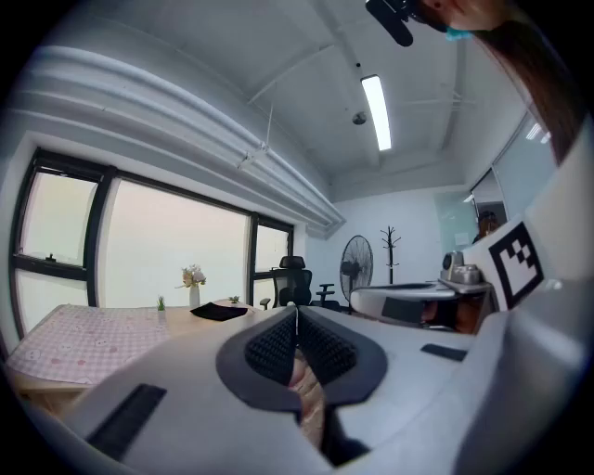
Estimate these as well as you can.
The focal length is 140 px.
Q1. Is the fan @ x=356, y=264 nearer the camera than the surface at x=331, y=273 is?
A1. Yes

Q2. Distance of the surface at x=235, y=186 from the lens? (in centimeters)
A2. 142.4 cm or so.

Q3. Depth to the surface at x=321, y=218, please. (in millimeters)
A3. Approximately 3068 mm.

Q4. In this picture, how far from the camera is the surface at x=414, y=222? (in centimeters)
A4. The depth is 240.1 cm.

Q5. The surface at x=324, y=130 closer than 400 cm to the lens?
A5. Yes

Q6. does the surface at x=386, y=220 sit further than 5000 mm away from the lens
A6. No

